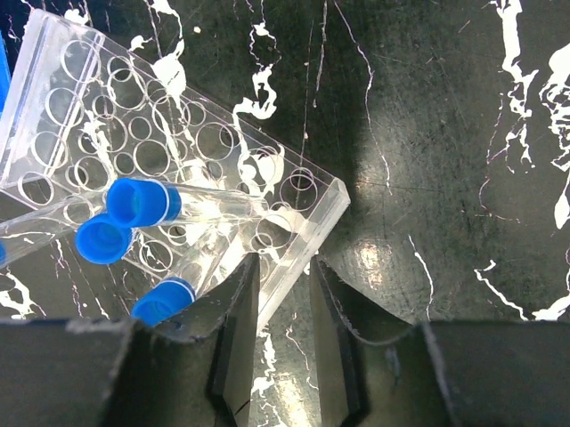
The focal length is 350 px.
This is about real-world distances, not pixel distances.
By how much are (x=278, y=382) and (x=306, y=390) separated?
0.68 inches

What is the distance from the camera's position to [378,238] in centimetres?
17.3

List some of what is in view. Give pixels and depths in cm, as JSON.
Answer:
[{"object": "tube rack", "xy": [178, 151], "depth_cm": 16.8}]

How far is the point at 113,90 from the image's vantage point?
162 mm

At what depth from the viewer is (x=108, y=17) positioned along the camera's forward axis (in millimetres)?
153

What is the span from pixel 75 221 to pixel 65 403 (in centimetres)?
17.3

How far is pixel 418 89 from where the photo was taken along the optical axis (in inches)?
5.96

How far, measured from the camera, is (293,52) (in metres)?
0.15

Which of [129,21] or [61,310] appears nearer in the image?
[129,21]

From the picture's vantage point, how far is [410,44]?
0.15 meters

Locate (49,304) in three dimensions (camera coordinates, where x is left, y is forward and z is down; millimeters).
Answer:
(140, 202, 51)

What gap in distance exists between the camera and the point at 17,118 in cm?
16.7

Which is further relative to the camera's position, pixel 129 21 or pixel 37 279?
pixel 37 279

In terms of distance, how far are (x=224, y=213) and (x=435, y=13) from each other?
0.13 m

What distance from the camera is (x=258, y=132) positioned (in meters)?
0.16

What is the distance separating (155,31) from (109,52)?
2.4 cm

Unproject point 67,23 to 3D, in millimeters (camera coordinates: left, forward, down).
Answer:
(99, 155, -87)

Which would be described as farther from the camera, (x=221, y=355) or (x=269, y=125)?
(x=269, y=125)
